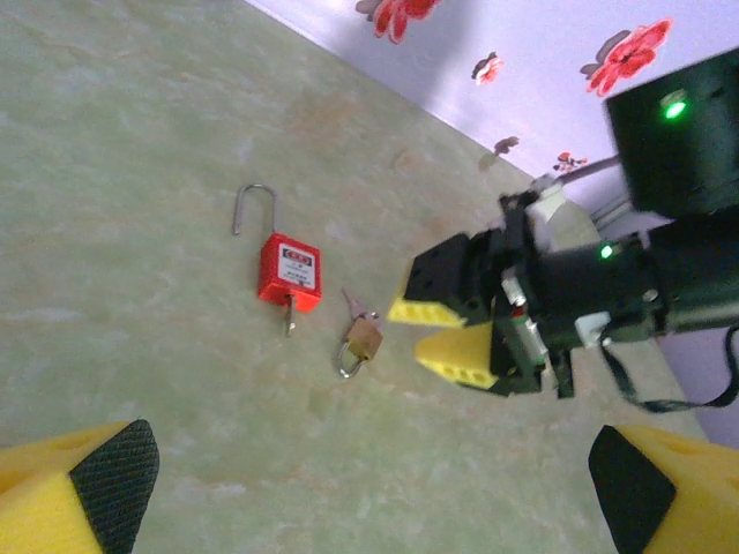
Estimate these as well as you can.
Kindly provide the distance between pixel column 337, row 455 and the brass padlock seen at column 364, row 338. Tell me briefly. Close to 0.091 metres.
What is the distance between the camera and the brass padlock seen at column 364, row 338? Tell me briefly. Somewhere near 0.339 metres.
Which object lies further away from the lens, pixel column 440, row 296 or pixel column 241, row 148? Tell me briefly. Pixel column 241, row 148, it's more distant.
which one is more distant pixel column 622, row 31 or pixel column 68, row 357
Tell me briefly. The farther one is pixel column 622, row 31.
